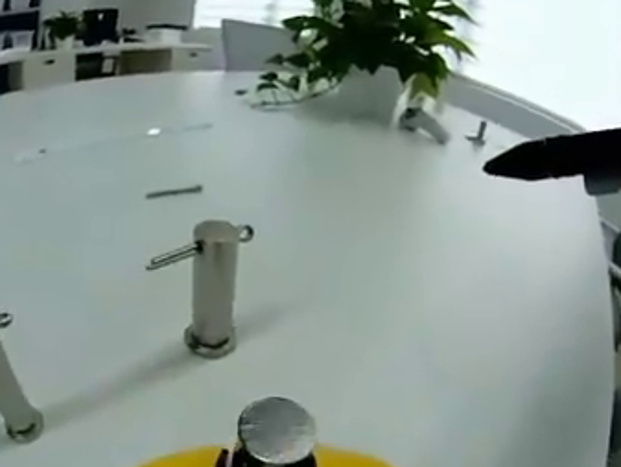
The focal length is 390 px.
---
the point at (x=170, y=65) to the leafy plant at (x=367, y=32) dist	2548 mm.
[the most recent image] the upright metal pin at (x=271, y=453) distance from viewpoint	80 mm.
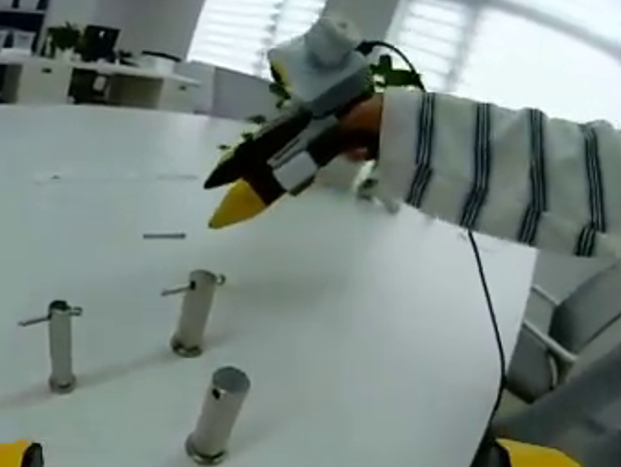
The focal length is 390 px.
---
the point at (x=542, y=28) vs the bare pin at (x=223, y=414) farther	The point at (x=542, y=28).
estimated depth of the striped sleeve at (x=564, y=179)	267 mm.
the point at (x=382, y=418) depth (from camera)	284 mm.
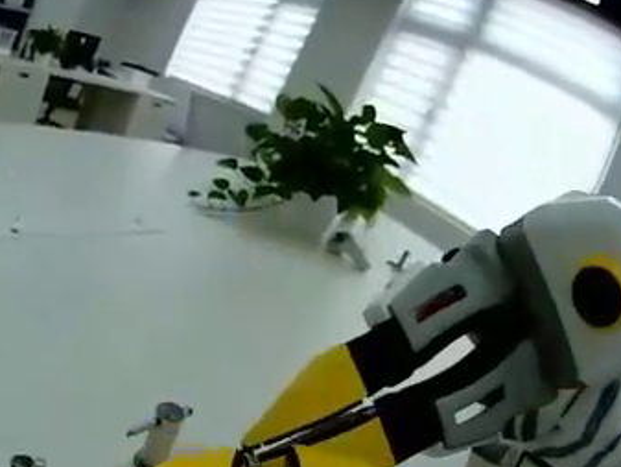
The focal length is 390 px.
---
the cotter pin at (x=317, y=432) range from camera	121 mm.
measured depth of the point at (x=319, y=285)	716 mm.
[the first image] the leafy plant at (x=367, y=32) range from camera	734 mm.
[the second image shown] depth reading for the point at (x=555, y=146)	268 mm.
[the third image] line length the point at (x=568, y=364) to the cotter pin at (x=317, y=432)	104 mm.
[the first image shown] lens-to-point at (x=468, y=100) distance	2177 mm.
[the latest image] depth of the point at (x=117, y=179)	728 mm.
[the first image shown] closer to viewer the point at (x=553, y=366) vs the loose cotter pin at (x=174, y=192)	The point at (x=553, y=366).
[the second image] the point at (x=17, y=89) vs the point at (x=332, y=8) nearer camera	The point at (x=17, y=89).
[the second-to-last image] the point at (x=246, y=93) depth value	1522 mm.
